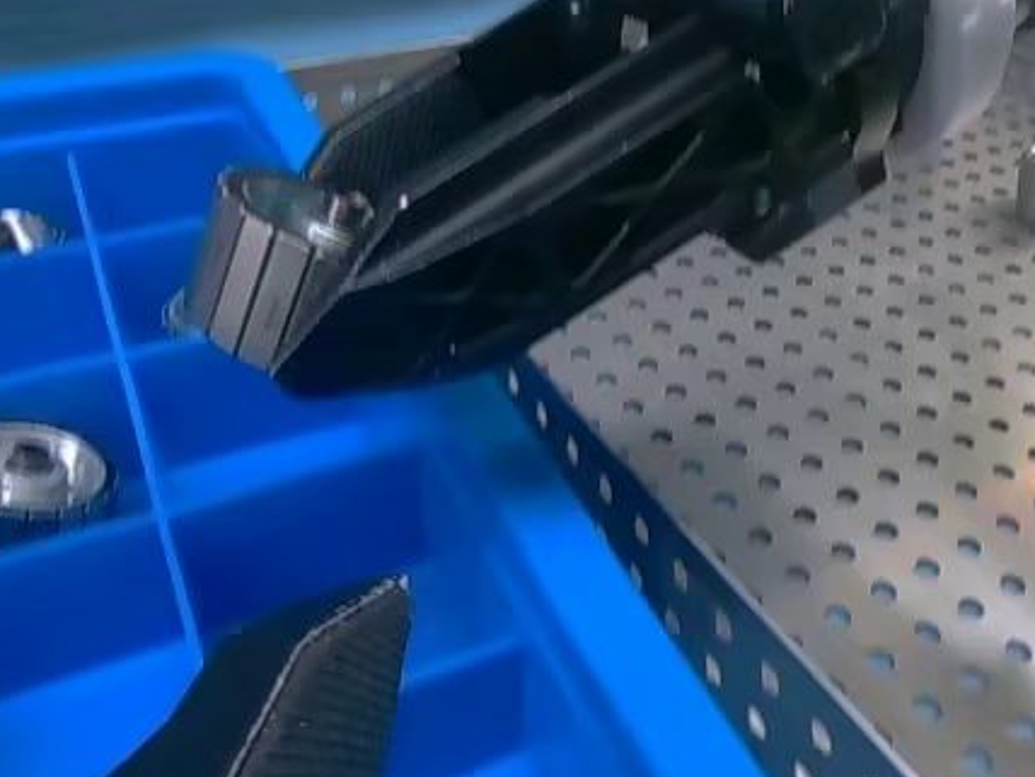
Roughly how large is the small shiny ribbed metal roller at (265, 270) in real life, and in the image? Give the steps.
True span ≈ 2.7 cm
Opposite edges: (230, 355), (302, 181)
Span in the image = sqrt((302 - 230)^2 + (355 - 181)^2) = 188 px
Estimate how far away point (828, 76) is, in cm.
13.1
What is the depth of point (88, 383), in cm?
21.1
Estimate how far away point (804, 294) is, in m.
0.339
